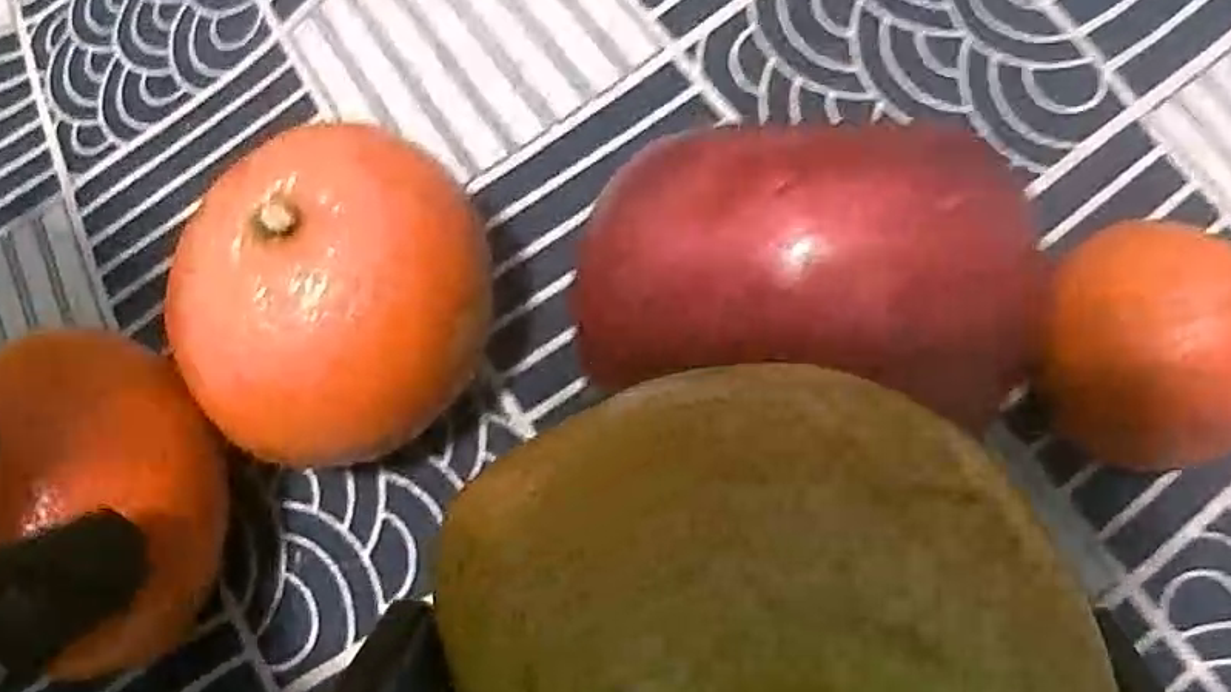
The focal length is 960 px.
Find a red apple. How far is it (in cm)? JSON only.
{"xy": [885, 258], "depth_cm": 12.4}
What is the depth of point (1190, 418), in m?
0.143
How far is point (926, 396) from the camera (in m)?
0.131
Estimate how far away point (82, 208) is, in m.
0.199
